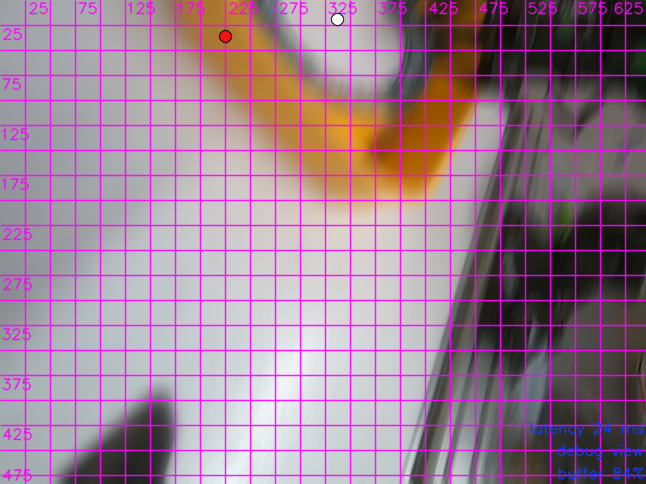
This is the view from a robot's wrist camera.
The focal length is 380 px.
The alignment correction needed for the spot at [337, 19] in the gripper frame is 0.4 inches to the left and 2.4 inches up.
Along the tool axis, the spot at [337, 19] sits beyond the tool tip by 13.6 inches.
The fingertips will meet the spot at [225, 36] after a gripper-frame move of 3.2 inches to the left, 2.4 inches up and 8.2 inches forward.
